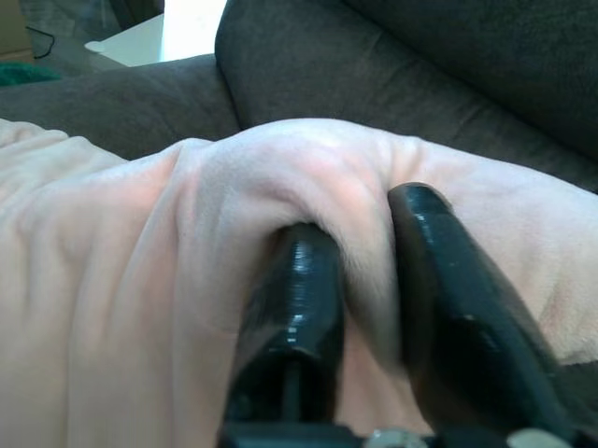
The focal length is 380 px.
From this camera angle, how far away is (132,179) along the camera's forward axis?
12.3 cm

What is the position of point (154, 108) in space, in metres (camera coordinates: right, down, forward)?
(-0.205, -0.151, 0.530)

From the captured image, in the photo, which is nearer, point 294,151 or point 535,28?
point 294,151

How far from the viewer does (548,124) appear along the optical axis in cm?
40.7

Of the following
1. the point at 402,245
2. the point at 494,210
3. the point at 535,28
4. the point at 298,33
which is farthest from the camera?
the point at 298,33

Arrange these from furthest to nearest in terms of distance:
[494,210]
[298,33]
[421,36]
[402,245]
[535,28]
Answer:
[298,33]
[421,36]
[535,28]
[494,210]
[402,245]

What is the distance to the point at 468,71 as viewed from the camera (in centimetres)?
43.2

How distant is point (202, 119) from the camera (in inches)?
21.92

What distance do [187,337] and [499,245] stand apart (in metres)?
0.076

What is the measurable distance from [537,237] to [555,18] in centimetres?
38.6

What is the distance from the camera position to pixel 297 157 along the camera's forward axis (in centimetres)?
7.8

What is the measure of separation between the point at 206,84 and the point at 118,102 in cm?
14.5

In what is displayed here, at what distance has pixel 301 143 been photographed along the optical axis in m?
0.081

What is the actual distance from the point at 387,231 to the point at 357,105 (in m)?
0.450

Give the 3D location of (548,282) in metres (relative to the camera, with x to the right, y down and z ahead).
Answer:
(0.052, 0.014, 0.078)

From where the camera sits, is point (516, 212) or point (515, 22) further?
point (515, 22)

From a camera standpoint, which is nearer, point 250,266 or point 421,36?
point 250,266

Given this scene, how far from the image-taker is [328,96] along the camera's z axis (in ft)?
1.664

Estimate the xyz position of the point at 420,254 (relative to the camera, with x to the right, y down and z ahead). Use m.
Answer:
(0.021, 0.007, 0.064)

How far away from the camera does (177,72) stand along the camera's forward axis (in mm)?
606

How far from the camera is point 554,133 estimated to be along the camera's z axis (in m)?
0.409

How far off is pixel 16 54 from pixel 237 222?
1.234 metres
